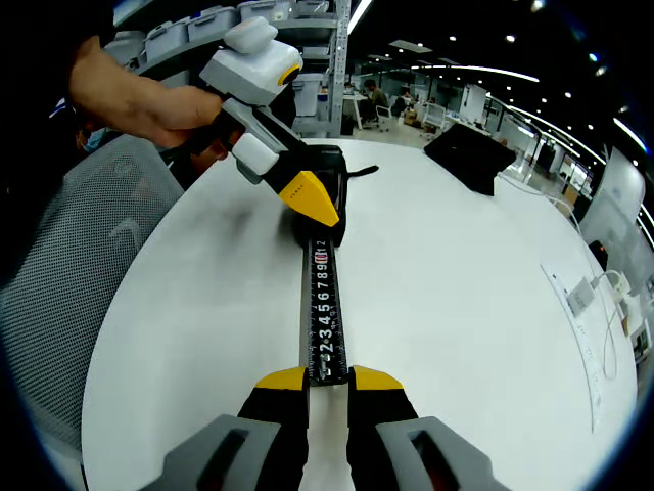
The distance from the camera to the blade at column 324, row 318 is 5 inches.
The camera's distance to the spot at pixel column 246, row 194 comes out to 11 inches.
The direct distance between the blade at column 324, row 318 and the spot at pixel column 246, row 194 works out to 9 inches.
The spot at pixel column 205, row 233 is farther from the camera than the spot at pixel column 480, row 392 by 4 inches.
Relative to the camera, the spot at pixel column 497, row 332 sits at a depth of 6 inches.
